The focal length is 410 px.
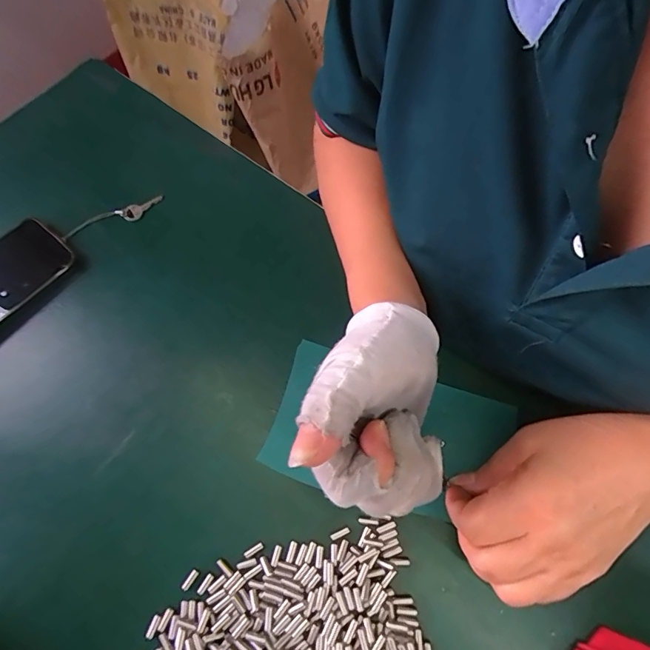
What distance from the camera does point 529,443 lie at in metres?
0.251

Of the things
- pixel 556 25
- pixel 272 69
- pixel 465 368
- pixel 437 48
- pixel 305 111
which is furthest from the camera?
pixel 305 111

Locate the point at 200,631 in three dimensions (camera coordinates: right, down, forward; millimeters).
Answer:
(-78, 193, 260)

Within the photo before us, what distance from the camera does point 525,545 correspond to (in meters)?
0.224

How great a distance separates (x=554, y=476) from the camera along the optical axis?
0.222 m

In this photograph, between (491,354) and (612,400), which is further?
(491,354)

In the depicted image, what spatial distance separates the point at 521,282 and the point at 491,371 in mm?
97

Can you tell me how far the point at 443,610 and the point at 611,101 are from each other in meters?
0.288

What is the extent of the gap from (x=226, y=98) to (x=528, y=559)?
42.55 inches

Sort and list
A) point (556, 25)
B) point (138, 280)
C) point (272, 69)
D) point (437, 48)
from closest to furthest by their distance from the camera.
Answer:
1. point (556, 25)
2. point (437, 48)
3. point (138, 280)
4. point (272, 69)

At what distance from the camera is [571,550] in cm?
21.7

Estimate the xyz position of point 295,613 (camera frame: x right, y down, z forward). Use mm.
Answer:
(-19, 182, 261)

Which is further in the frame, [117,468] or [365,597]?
[117,468]

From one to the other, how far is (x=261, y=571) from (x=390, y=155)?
0.931 ft

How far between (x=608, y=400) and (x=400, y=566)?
166 millimetres

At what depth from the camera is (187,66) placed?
1.034m

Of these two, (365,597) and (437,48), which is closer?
(437,48)

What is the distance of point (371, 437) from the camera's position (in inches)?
8.06

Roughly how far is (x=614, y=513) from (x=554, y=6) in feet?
0.772

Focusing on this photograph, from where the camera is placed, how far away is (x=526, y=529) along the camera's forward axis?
0.223 m

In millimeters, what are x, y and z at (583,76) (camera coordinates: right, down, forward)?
(92, -88, 147)

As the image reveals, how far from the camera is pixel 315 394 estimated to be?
188mm

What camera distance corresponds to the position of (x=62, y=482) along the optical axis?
31.1 centimetres
